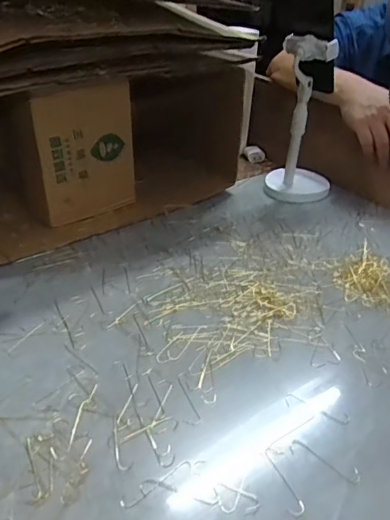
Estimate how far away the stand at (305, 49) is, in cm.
84.8
